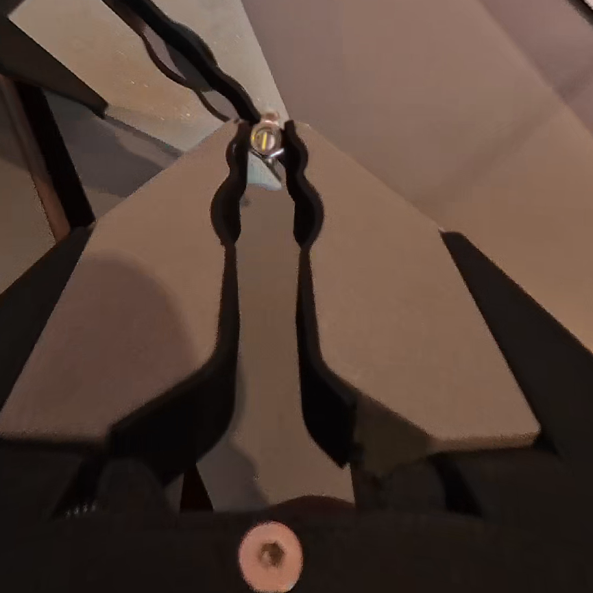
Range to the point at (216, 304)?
Depth: 8.2 centimeters.

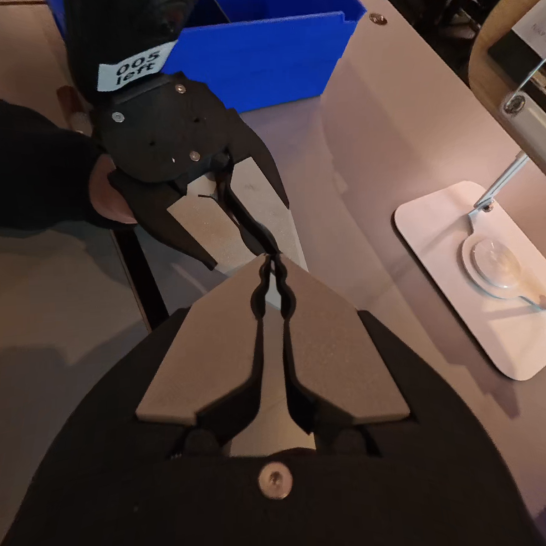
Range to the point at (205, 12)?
Depth: 34.2 centimeters.

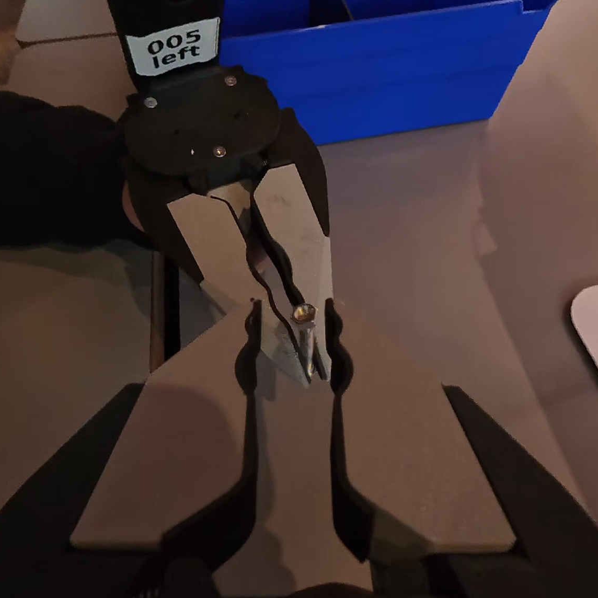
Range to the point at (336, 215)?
Depth: 35.6 centimeters.

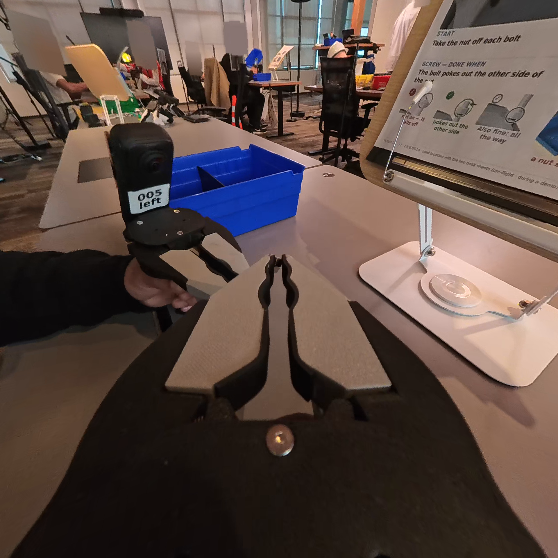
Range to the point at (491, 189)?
Depth: 20.3 centimeters.

